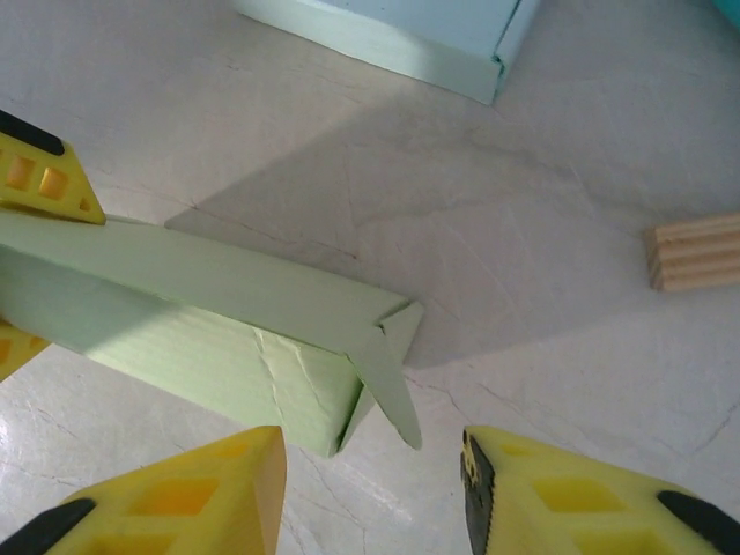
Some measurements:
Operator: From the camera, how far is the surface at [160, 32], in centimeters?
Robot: 26
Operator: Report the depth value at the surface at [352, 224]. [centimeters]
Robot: 24
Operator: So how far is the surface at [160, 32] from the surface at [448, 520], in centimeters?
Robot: 31
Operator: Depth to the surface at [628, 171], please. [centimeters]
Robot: 21
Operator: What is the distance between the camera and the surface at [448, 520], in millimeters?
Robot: 229
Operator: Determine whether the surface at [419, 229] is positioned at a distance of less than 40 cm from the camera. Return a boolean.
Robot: True
